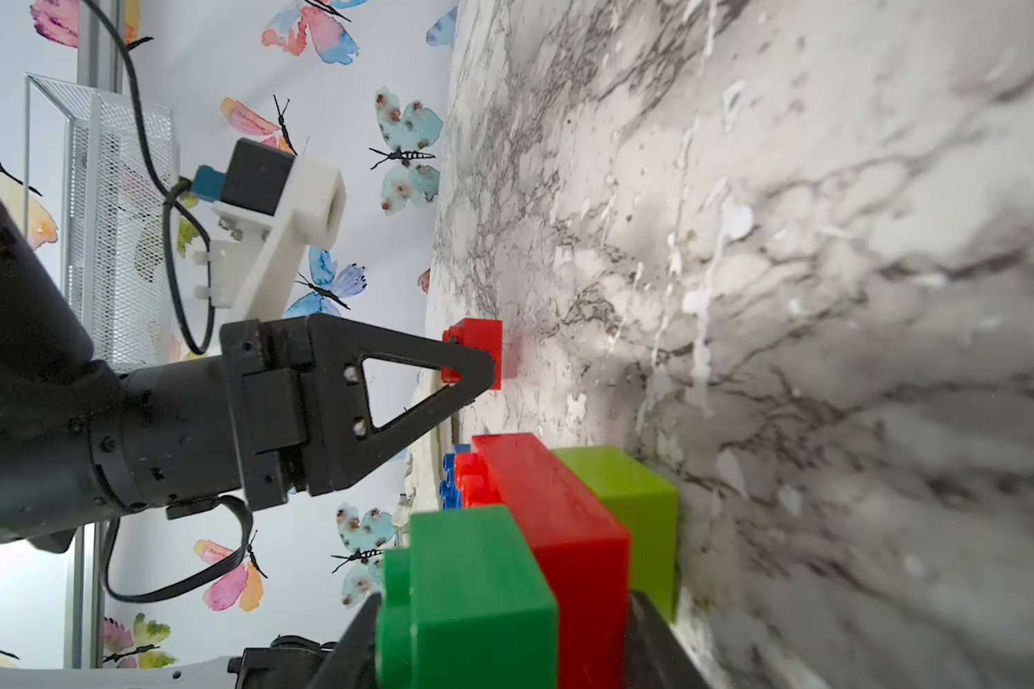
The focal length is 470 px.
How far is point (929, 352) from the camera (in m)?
0.062
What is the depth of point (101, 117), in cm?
43.2
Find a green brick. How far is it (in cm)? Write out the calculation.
Location: (466, 618)
Opposite edges: (377, 640), (556, 640)
Span in the image = 556 − 377 = 179 px
Physical span ≈ 2.5 cm
Depth = focal length × physical span / span in the image = 470 × 2.5 / 179 = 6.6 cm
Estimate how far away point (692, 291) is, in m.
0.108
